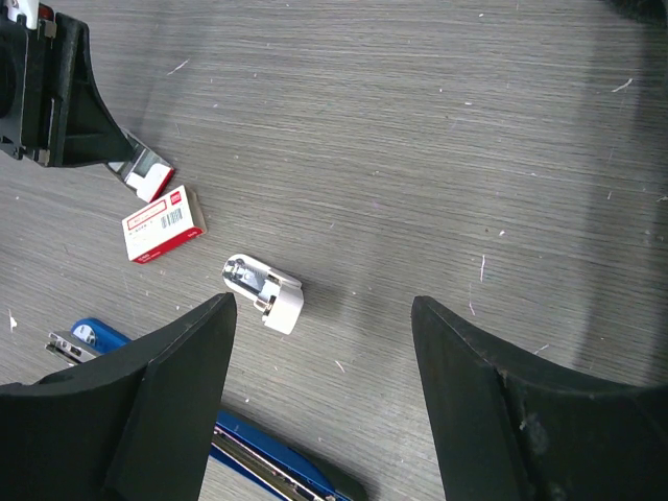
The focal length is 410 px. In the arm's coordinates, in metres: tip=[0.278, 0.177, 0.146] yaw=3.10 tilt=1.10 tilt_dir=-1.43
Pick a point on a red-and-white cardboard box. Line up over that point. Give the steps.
Red-and-white cardboard box: at (170, 221)
Going straight down, the gripper lands at: (393, 318)
Offset right in the picture: about -0.170 m
Offset up in the picture: about 0.078 m
Picture right, in the arm's axes = (cos(yaw), sin(yaw)) = (cos(3.10), sin(3.10)) = (-0.999, 0.042)
Picture up, in the arm's axes = (-sin(yaw), cos(yaw)) = (-0.042, -0.999)
Move = offset right * picture right + offset up * picture up = -0.170 * (-0.999, 0.042) + 0.078 * (-0.042, -0.999) = (0.167, -0.085) m
Goal = tip + move = (0.278, 0.177) + (0.167, -0.085) = (0.445, 0.092) m
Distance to move = sqrt(0.167^2 + (-0.085)^2) = 0.187 m
Lined up before the move (within 0.02 m)? 0.187 >= 0.02, so no
